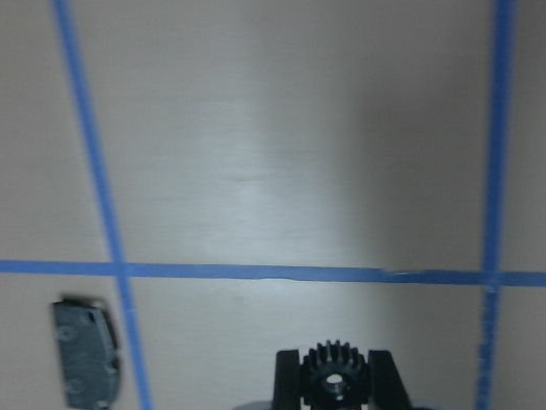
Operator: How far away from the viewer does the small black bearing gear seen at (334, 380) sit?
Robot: Roughly 14.5 centimeters.
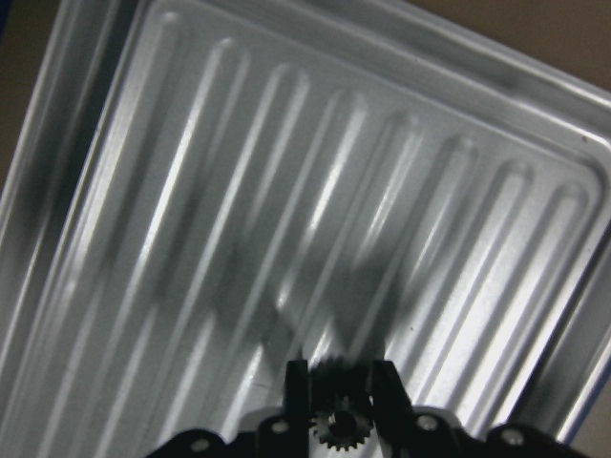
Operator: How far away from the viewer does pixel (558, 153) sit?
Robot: Roughly 14.7 centimeters.
